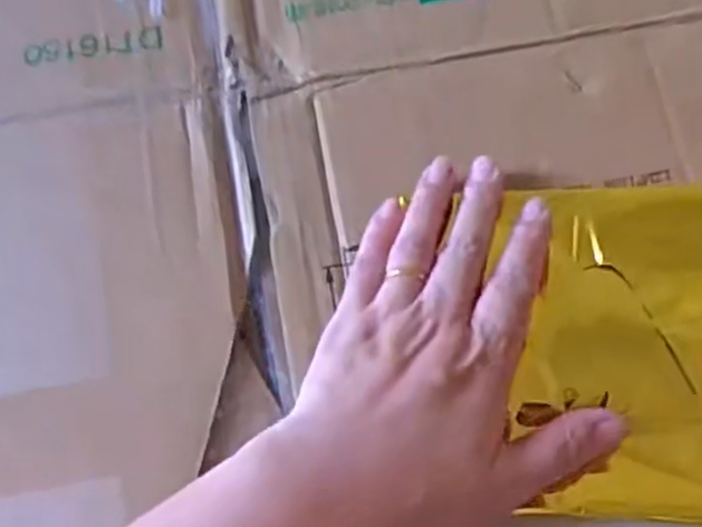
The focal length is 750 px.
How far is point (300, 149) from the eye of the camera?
350 mm

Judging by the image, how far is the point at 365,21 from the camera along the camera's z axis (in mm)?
375

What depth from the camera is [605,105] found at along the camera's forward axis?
344mm

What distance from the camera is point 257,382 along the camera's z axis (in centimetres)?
30.9

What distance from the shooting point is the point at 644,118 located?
0.339m

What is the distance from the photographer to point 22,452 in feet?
1.002

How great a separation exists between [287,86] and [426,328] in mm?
148

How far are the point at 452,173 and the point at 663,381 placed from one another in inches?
4.88

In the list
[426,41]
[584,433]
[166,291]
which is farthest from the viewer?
[426,41]

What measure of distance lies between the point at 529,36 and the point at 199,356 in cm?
21.2

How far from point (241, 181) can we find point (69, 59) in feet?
0.357

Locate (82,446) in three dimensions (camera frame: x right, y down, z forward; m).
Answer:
(-0.105, 0.074, 0.305)

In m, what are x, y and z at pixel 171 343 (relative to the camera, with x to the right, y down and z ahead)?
(-0.073, 0.035, 0.319)

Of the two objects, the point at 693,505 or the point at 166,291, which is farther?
the point at 166,291

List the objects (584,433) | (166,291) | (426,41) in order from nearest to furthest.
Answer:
(584,433) → (166,291) → (426,41)

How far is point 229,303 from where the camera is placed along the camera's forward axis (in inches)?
12.80

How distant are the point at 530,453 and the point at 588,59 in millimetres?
196

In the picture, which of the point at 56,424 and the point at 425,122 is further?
the point at 425,122

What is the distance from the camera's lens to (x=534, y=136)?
0.341 metres

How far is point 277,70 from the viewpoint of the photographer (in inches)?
14.61

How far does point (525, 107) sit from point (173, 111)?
160mm

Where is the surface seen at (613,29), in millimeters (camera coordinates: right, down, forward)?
(126, -109, 359)
